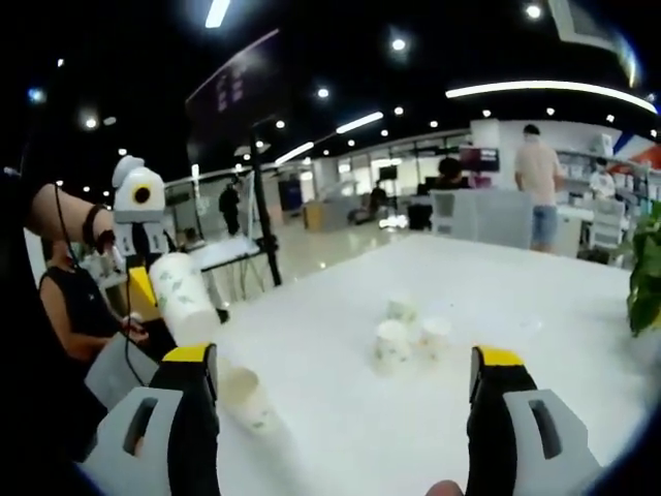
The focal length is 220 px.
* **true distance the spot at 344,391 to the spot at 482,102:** 5.34 metres
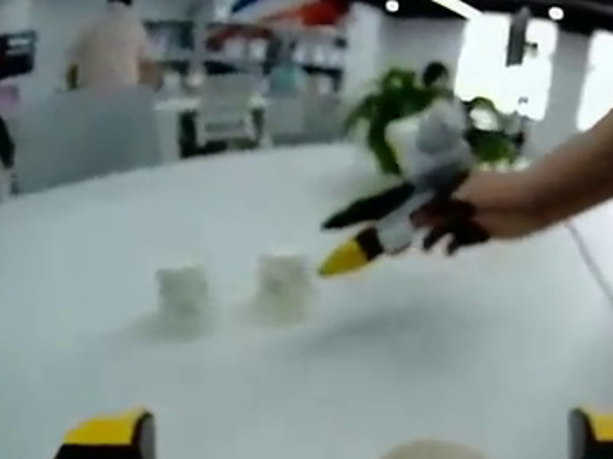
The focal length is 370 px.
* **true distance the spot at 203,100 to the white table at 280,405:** 2.80 metres
